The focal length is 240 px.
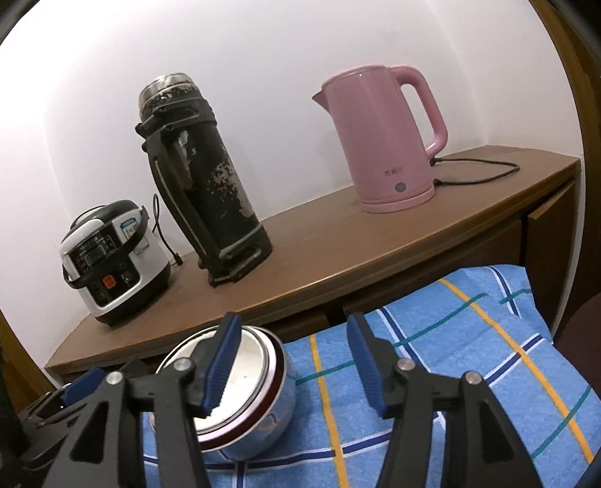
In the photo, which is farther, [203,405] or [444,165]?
[444,165]

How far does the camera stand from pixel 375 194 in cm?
35.9

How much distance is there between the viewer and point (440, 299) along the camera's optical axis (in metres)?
0.21

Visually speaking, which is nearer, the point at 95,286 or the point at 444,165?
the point at 95,286

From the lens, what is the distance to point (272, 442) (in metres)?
0.12

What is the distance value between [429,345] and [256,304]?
0.18 m

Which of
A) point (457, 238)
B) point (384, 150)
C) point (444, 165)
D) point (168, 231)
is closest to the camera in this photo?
point (457, 238)

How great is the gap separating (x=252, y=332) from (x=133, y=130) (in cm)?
67.2

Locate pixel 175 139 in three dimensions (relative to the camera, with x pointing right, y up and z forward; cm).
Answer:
(-16.5, 14.3, 27.0)

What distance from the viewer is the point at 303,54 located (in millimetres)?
496

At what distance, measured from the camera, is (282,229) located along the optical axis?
48.5 cm

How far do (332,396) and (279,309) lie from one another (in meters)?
0.12

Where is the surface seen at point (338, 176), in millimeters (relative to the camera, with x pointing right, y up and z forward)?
(101, 180, 617)

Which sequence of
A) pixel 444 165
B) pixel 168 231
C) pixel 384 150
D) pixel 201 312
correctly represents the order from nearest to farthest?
pixel 201 312, pixel 384 150, pixel 444 165, pixel 168 231

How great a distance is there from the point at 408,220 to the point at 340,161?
14.02 inches

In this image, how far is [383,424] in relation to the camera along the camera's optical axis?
127 mm

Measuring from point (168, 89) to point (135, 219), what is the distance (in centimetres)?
24.2

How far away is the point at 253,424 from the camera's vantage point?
4.20 inches

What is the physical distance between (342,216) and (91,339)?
22.48 inches

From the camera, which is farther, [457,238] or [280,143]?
[280,143]

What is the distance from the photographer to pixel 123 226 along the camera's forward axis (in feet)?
1.11

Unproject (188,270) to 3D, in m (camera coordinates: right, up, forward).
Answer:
(-0.245, -0.055, 0.484)

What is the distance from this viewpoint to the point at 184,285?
0.40m
